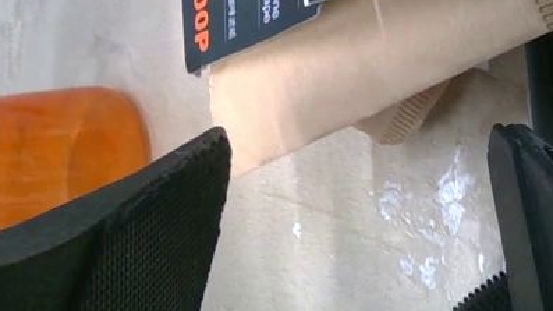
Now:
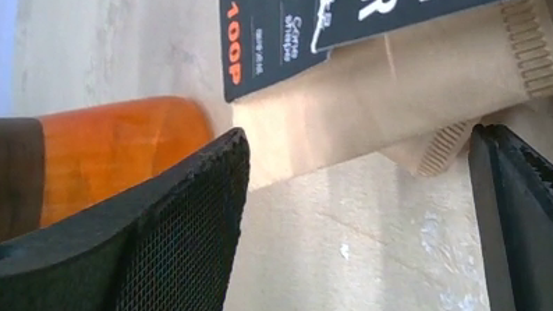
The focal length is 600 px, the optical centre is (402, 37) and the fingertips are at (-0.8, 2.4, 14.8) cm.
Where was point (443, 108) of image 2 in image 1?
[458, 52]
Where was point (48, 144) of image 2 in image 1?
out of view
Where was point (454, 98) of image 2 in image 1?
[470, 41]
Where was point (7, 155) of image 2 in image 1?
out of view
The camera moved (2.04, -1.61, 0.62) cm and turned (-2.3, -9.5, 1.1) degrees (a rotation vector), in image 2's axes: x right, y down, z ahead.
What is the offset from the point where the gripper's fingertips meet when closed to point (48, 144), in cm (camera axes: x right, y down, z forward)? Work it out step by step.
Match in image 1: out of view, so can't triangulate
Depth ≈ 25.4 cm
Right of the camera ≈ -15.2 cm
Down from the camera ≈ 4.6 cm
From the fingertips = (right, down, depth) − fingertips = (-15.2, 4.6, 25.4) − (-0.8, 2.4, 14.8) = (-14.4, 2.2, 10.6) cm
Between the fingers? no
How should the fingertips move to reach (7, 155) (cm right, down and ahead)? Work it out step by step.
Match in image 1: out of view, so can't triangulate
Depth ≈ 24.1 cm
Right of the camera ≈ -16.1 cm
Down from the camera ≈ 4.8 cm
From the fingertips = (right, down, depth) − fingertips = (-16.1, 4.8, 24.1) − (-0.8, 2.4, 14.8) = (-15.3, 2.4, 9.3) cm
Between the fingers? no
